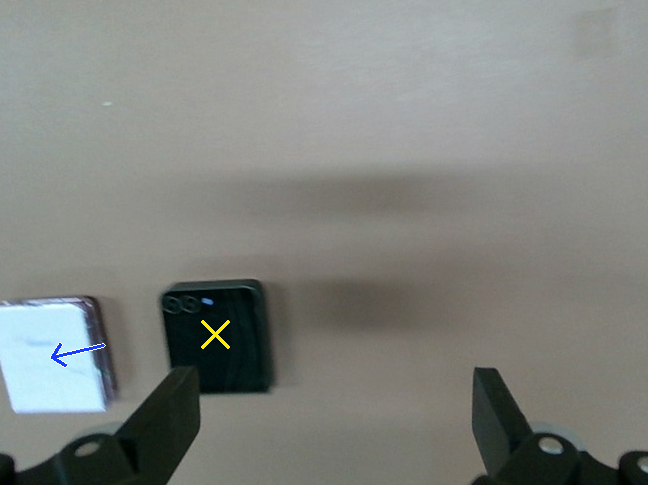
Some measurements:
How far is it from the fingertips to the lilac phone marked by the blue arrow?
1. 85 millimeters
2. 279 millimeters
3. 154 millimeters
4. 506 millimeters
2.
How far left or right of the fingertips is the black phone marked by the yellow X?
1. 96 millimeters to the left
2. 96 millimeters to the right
1.
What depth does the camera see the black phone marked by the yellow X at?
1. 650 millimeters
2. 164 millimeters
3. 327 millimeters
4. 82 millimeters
3.
